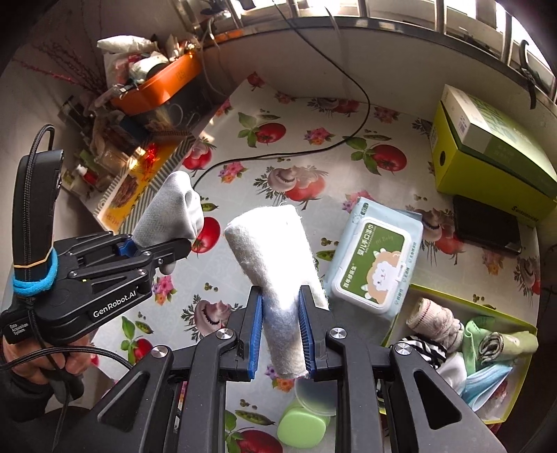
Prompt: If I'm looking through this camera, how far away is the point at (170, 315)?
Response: 0.308 m

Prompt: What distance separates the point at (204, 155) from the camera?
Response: 0.416 m

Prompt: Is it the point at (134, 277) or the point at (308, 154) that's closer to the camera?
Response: the point at (134, 277)

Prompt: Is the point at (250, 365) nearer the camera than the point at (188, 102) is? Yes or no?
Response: yes

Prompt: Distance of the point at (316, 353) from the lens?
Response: 0.065 m

